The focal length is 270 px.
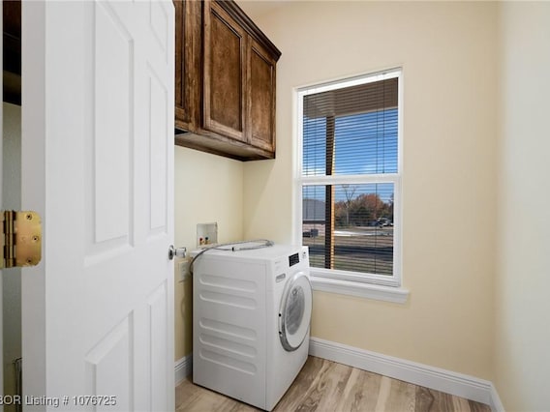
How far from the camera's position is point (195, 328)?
181cm

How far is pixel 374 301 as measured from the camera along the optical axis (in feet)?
6.53

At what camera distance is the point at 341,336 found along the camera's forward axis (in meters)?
2.10

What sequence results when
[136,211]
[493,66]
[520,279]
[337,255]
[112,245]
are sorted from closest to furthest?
[112,245], [136,211], [520,279], [493,66], [337,255]

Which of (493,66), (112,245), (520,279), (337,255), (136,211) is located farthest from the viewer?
(337,255)

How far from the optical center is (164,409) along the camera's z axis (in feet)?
3.44

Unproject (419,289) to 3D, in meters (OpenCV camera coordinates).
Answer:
(0.99, 0.57, 1.86)

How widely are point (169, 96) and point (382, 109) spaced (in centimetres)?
157

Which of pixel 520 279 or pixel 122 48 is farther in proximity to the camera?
pixel 520 279

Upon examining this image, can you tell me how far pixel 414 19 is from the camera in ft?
6.11

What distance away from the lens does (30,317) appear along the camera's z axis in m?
0.47

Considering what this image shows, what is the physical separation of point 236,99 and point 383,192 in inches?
50.3

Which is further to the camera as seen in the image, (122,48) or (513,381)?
(513,381)

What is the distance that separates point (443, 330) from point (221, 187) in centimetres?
189

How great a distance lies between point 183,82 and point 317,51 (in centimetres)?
126

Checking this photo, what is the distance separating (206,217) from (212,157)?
48 centimetres

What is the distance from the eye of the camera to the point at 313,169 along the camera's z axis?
232 cm

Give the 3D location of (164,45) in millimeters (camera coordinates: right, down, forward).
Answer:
(-438, -632, 1074)

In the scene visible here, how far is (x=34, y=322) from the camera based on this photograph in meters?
0.47

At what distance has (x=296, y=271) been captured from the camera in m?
1.84

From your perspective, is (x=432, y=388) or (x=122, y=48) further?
(x=432, y=388)

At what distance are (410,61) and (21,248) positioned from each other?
2.24 meters

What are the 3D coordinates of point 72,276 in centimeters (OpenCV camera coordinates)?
(-40, 14, 54)
